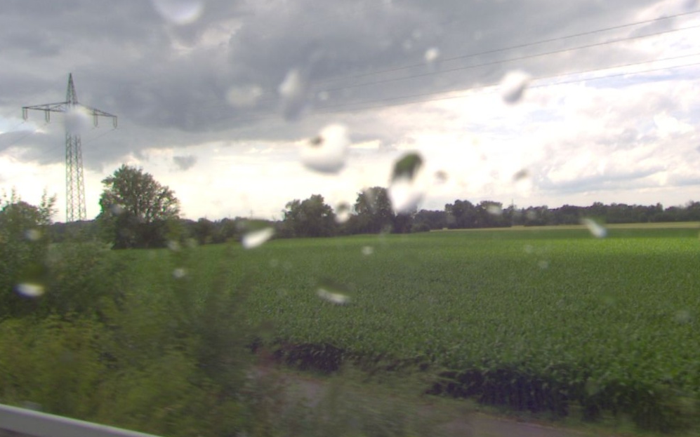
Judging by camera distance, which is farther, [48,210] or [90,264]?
[90,264]

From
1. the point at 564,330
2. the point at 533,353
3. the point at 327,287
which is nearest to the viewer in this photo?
the point at 533,353

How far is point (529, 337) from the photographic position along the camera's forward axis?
26.1 meters

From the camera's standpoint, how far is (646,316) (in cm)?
3173

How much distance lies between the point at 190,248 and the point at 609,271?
53.5 meters

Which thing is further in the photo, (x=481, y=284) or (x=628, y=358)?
(x=481, y=284)

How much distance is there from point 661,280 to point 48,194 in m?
42.4

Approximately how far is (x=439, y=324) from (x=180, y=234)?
846 inches

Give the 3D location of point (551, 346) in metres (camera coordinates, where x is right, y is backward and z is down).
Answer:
(7.05, -23.42, 4.31)

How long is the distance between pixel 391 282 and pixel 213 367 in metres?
43.4

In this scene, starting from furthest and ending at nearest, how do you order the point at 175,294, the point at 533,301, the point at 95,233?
1. the point at 533,301
2. the point at 95,233
3. the point at 175,294

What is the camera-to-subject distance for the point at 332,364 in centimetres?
2850

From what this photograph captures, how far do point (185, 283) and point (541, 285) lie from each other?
40770 millimetres

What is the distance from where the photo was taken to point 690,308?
32173 mm

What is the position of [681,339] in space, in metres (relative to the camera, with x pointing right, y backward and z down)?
(11.98, -23.90, 4.20)

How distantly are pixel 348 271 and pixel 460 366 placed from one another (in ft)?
145

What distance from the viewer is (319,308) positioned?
4037cm

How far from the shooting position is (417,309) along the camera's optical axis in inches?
1390

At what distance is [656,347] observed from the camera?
23552mm

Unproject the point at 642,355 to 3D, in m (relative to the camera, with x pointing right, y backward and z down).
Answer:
(9.02, -20.42, 4.03)

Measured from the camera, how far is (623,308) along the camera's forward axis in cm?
3399

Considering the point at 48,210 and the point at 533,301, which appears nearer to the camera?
the point at 48,210

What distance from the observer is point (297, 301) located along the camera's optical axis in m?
42.9
